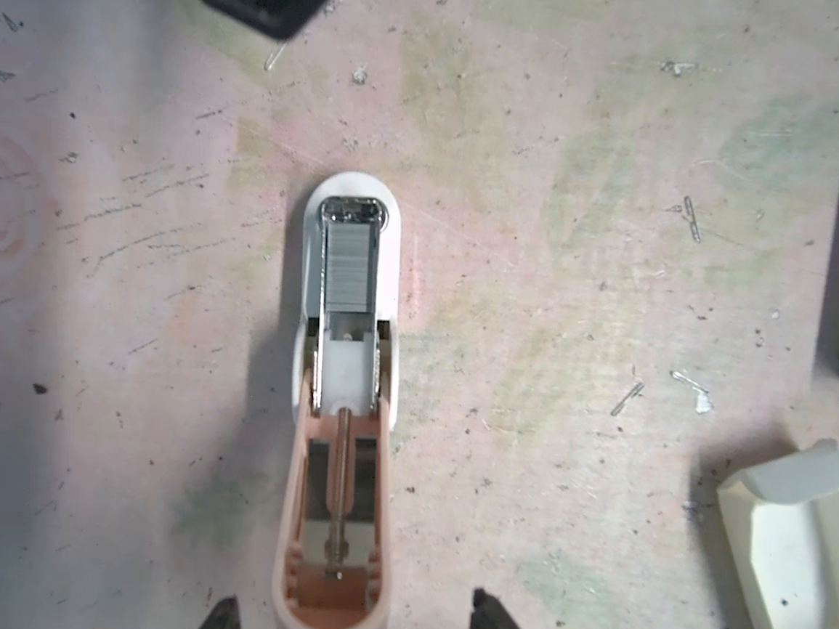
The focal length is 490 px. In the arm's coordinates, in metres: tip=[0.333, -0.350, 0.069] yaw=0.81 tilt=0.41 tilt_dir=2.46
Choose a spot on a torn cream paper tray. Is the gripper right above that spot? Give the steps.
Torn cream paper tray: at (819, 585)
Where the gripper would land: (357, 498)
Offset right in the image: about 0.142 m
Offset up in the image: about -0.025 m
Image right, in the arm's axes = (cos(yaw), sin(yaw)) = (cos(0.81), sin(0.81)) = (0.689, 0.724)
Image up, in the arm's axes = (-sin(yaw), cos(yaw)) = (-0.724, 0.689)
Move = offset right * image right + offset up * image up = 0.142 * (0.689, 0.724) + (-0.025) * (-0.724, 0.689) = (0.116, 0.086) m
Goal = tip + move = (0.333, -0.350) + (0.116, 0.086) = (0.449, -0.264) m
Distance to move = sqrt(0.116^2 + 0.086^2) = 0.144 m
Lined up (within 0.02 m)? 0.144 >= 0.02, so no
